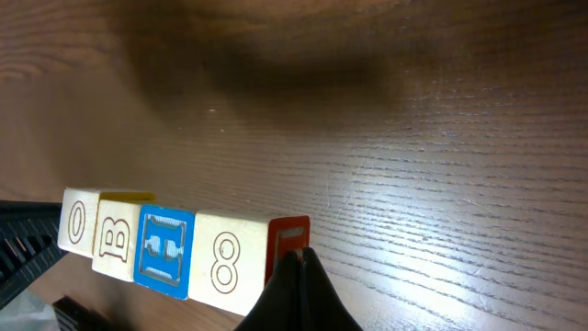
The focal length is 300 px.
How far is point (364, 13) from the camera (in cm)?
15.6
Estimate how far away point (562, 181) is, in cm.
12.9
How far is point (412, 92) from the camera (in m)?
0.153
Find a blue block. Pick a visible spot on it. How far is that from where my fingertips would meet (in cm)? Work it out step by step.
Where the fingertips would meet: at (290, 273), depth ≈ 9.5 cm
Blue block: at (166, 224), depth ≈ 11.1 cm
Ahead = object depth - fingertip depth = 11.1 - 9.5 = 1.6 cm
Right of the fingertips ≈ -4.6 cm
Down from the fingertips ≈ -1.2 cm
Distance = √(ahead² + right² + down²) = √(1.6² + (-4.6)² + (-1.2)²) = 5.0 cm
